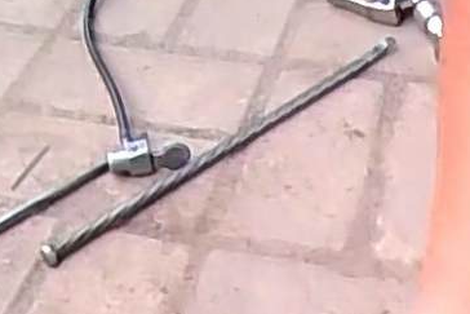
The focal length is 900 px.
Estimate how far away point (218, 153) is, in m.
0.675
